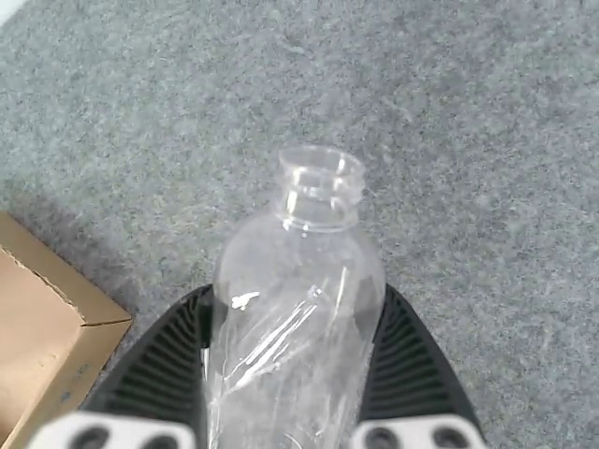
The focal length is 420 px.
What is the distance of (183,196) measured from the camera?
323 millimetres

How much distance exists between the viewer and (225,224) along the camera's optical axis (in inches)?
12.33

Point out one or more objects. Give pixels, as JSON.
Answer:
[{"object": "topless bottle", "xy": [317, 220]}]

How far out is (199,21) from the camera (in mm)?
335

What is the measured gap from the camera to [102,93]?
0.350m

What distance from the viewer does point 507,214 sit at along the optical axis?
0.268 meters

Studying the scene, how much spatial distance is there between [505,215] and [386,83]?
4.73 inches

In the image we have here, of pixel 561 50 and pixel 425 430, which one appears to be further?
pixel 561 50

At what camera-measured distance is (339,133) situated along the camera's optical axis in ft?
0.984

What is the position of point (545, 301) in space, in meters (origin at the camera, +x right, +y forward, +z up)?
(0.144, 0.258, -0.047)

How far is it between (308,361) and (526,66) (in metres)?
0.246

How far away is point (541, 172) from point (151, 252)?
0.915ft

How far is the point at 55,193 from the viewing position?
0.352m

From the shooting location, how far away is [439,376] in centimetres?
9.0

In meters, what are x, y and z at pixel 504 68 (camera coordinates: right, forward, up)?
(0.129, 0.279, 0.103)

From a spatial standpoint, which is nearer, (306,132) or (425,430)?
(425,430)

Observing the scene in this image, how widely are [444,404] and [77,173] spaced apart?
13.82 inches

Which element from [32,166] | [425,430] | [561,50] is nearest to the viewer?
[425,430]
